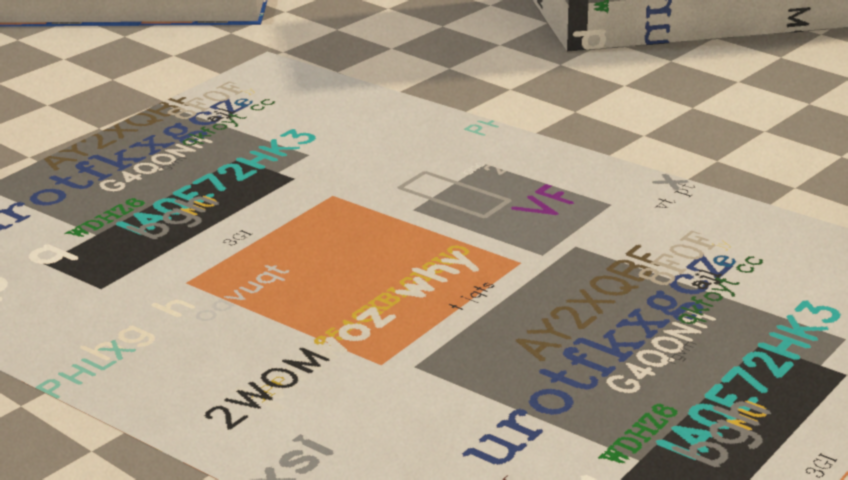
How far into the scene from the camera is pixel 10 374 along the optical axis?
0.45 meters

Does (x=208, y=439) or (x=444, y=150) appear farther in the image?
(x=444, y=150)

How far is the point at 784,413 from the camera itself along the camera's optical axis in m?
0.43

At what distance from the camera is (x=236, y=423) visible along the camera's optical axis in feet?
1.40

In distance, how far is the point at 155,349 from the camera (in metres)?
0.46

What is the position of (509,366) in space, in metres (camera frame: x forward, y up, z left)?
(0.448, -0.035, -0.023)

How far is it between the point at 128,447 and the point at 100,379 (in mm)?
33

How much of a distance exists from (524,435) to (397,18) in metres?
0.29

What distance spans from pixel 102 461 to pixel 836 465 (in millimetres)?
185

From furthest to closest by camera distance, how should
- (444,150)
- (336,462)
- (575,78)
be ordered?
(575,78) → (444,150) → (336,462)

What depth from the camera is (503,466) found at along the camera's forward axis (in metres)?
0.41

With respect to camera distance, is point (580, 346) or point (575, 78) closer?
point (580, 346)

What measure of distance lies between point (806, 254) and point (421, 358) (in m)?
0.13

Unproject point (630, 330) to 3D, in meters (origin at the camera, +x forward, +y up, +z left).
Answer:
(0.463, -0.026, -0.059)

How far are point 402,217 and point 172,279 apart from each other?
7.8 cm

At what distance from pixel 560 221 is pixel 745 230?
0.06 meters

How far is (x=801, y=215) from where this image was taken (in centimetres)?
52.0

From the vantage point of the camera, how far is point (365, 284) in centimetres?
48.7

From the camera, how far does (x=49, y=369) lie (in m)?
0.45

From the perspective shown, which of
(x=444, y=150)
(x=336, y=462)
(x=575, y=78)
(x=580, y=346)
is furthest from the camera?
(x=575, y=78)

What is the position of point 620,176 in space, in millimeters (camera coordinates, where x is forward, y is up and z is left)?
(546, 21, -66)

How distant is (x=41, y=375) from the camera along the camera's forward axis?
1.468 ft
